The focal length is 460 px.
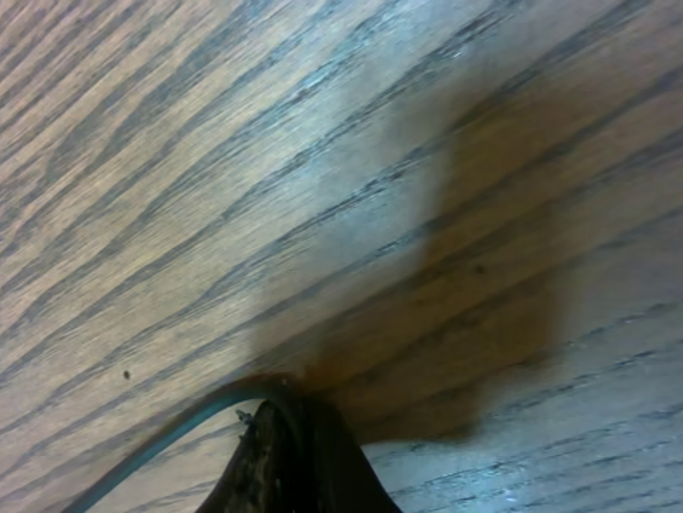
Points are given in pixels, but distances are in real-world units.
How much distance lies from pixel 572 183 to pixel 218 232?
6.4 centimetres

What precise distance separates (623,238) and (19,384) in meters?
0.140

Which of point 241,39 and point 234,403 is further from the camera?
point 234,403

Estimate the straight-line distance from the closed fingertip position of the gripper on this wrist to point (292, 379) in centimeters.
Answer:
1.0

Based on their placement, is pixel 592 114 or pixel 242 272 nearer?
pixel 592 114

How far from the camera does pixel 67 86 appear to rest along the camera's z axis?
9.0 centimetres

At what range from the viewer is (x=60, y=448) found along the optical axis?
11.8 centimetres

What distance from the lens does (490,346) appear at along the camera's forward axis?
0.085 m

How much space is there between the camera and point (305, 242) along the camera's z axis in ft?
0.288

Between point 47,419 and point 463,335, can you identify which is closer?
point 463,335

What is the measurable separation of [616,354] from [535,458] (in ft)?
0.081

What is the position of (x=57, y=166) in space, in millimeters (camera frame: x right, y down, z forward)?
(-62, -20, 96)

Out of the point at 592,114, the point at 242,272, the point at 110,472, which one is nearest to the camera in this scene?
the point at 592,114

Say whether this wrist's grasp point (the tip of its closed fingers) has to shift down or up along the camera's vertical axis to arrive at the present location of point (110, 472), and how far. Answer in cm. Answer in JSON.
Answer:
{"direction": "down", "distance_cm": 2.2}

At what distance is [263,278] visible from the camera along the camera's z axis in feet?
0.300

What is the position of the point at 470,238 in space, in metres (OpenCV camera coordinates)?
(0.022, -0.003, 0.081)

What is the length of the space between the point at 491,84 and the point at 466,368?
4.9 centimetres

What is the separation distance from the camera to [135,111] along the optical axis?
8.8 cm

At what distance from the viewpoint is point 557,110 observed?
7.3cm

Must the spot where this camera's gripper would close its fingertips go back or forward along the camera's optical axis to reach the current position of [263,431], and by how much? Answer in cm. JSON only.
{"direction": "back", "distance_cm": 1.9}

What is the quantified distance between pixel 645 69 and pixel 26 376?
0.479 feet

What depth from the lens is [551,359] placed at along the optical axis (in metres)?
0.083

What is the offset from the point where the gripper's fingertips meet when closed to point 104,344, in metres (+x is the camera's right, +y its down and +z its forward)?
(-0.050, -0.014, 0.010)

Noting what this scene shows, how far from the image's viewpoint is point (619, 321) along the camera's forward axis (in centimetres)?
7.9

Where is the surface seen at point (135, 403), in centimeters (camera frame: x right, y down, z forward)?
(-4.9, 3.5, 10.8)

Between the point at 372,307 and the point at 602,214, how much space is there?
41mm

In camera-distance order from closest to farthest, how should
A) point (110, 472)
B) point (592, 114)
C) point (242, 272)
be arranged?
point (592, 114) < point (242, 272) < point (110, 472)
